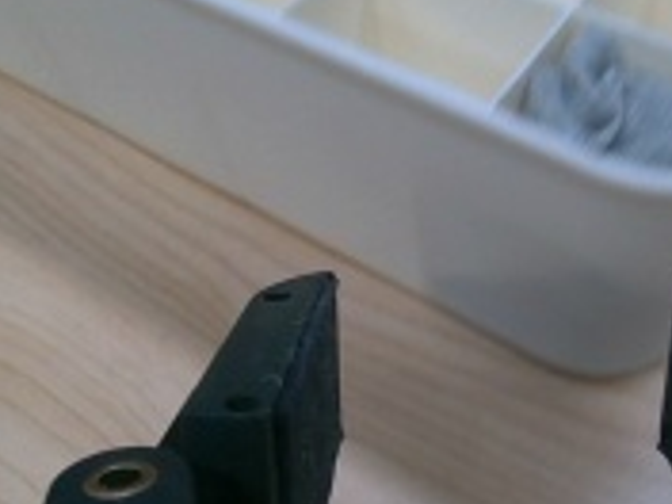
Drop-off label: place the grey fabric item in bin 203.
The box wall at column 261, row 105 and the spot at column 391, row 223: distance (millimeters)? Reply in plain English.
Measured point to point, the box wall at column 261, row 105 and the spot at column 391, row 223 are 36 mm apart.

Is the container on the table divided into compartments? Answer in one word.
Yes

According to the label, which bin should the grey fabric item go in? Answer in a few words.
Bin 203

What's the distance from my viewpoint to the box wall at column 261, row 105 (millimeters)? Reply in plain English.
Seen from the camera, the box wall at column 261, row 105 lies at a depth of 176 mm.

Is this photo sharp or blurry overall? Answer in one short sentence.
The photo is blurry overall.

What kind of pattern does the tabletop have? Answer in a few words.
Light wood grain

Depth to the spot at column 391, row 223, please. Give it in millimeters. Reply in plain English.
The spot at column 391, row 223 is at a depth of 181 mm.

